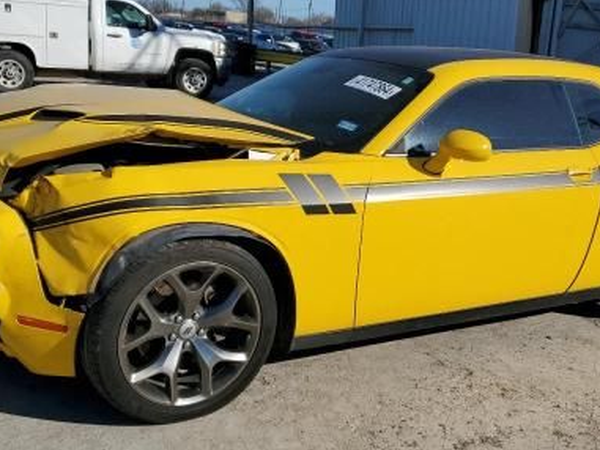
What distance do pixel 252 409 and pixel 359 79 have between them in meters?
1.73

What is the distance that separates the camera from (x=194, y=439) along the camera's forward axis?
2.96 metres

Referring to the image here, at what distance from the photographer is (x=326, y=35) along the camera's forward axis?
66.6m

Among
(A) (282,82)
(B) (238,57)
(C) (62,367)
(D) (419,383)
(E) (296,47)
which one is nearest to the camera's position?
(C) (62,367)

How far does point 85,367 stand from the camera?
285cm

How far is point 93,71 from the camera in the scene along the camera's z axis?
14.8 m

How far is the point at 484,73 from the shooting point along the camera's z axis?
3.77 m

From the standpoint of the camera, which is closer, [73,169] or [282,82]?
[73,169]

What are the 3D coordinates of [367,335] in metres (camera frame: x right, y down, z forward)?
(0.30, 0.49, 3.43)

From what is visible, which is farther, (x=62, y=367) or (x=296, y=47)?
(x=296, y=47)

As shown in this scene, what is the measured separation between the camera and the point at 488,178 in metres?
3.53

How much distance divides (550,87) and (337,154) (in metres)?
1.37

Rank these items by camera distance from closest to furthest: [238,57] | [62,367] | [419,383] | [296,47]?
1. [62,367]
2. [419,383]
3. [238,57]
4. [296,47]

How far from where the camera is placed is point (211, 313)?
3012 mm

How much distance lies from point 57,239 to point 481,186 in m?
1.84

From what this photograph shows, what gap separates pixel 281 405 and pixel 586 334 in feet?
6.33

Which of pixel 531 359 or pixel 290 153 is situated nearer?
pixel 290 153

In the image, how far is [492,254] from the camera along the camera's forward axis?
141 inches

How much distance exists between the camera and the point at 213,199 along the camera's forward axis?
2928 mm

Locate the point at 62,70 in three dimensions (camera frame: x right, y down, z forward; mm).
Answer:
(-4437, -2908, 14700)

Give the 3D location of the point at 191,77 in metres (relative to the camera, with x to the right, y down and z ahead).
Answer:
(-2.24, -3.05, 16.10)

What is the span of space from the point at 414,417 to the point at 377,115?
1.34 meters

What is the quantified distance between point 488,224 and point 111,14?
12814 millimetres
